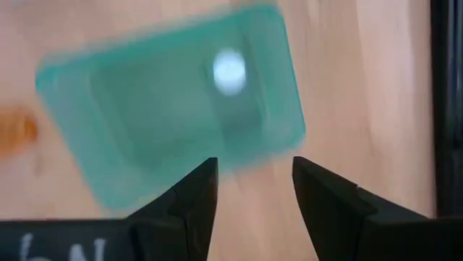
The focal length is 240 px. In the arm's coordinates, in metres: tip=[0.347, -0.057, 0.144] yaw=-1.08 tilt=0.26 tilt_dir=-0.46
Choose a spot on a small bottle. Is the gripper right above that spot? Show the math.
Small bottle: at (18, 126)
Where the gripper would land: (211, 120)
Gap right in the image: about -0.171 m
Gap up in the image: about 0.002 m
Image right, in the arm's axes = (cos(yaw), sin(yaw)) = (cos(-1.08), sin(-1.08)) = (0.471, -0.882)
Image up, in the arm's axes = (-sin(yaw), cos(yaw)) = (0.882, 0.471)
Move = gap right * image right + gap up * image up = -0.171 * (0.471, -0.882) + 0.002 * (0.882, 0.471) = (-0.079, 0.152) m
New position = tip + move = (0.347, -0.057) + (-0.079, 0.152) = (0.268, 0.095) m
Distance to move = sqrt((-0.079)^2 + 0.152^2) = 0.171 m
Lined up (within 0.02 m)? 0.171 >= 0.02, so no
